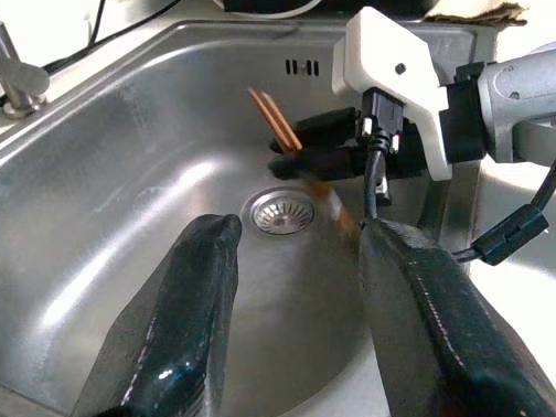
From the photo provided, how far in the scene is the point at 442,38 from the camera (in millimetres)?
485

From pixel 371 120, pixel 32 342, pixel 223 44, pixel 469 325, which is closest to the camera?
pixel 469 325

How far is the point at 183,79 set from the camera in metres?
0.54

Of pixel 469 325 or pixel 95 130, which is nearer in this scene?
pixel 469 325

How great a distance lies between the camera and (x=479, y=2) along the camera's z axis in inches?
20.22

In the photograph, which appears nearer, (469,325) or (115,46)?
(469,325)

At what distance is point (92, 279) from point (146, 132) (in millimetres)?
180

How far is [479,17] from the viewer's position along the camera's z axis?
0.51 meters

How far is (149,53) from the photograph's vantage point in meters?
0.54

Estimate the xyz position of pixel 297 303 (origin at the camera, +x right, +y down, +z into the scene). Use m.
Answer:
(0.019, 0.098, 0.466)

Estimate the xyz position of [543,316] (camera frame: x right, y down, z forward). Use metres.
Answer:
(0.141, 0.057, 0.244)

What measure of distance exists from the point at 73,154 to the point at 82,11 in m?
0.22

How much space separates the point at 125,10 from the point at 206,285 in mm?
637

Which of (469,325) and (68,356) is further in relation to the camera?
(68,356)

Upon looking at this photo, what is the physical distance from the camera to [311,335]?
1.426 ft

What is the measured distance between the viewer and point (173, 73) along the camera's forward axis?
537mm

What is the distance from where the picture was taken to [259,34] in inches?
21.37

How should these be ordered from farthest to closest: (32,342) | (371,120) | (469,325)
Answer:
(32,342) → (371,120) → (469,325)

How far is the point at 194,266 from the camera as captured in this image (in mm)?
74

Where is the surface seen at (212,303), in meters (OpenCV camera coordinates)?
(-0.010, 0.014, 0.068)

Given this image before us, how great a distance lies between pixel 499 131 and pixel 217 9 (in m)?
0.49

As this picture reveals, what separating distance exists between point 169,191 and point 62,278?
174 millimetres

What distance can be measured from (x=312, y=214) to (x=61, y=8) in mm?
393
